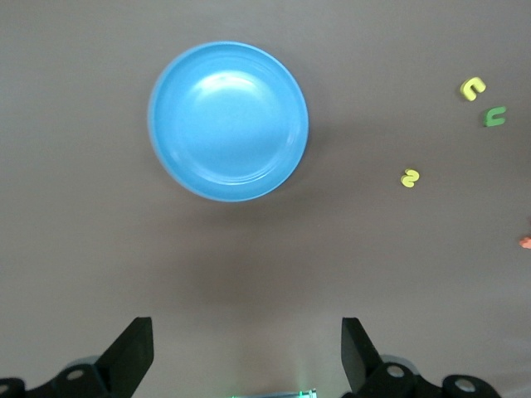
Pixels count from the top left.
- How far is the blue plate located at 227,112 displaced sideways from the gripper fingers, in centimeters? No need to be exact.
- 4 centimeters left, approximately.
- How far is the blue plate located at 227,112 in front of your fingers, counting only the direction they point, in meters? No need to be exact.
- 0.26 meters along the approach axis.
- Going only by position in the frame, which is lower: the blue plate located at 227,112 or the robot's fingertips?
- The robot's fingertips are lower in the frame.
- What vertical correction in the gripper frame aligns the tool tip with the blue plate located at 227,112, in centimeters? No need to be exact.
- It's 16 centimeters up.
